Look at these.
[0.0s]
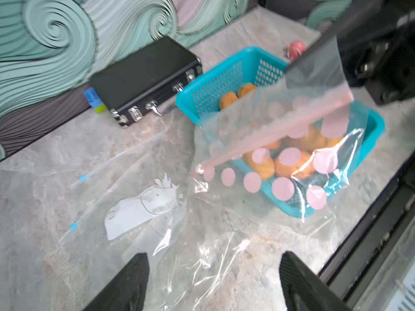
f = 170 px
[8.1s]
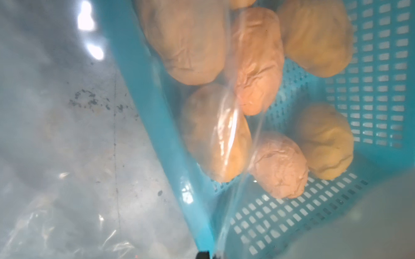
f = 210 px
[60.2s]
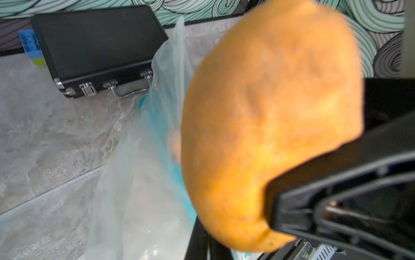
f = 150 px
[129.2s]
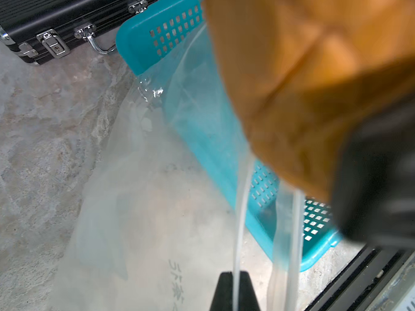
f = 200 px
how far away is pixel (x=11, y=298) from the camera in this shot 29.7cm
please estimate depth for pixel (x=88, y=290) 29.9cm
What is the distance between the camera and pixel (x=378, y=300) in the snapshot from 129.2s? 28.6cm
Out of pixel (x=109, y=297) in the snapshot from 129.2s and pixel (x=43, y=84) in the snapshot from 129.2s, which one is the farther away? Pixel (x=43, y=84) in the snapshot from 129.2s
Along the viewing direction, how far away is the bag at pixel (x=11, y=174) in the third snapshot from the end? 17.2cm
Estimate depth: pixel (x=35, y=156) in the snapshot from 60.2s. 32.7cm
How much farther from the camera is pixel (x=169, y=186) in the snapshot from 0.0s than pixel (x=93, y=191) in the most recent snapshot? 8.8cm
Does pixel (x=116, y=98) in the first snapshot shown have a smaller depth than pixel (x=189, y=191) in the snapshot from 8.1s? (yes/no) No
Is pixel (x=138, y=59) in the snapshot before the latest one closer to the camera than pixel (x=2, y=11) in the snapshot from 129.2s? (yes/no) No
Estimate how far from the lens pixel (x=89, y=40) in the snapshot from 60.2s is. 38.4cm
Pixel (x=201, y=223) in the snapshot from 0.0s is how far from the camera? 37.1cm
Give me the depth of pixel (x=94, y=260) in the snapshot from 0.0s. 36.6cm
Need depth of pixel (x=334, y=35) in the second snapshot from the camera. 22.1cm
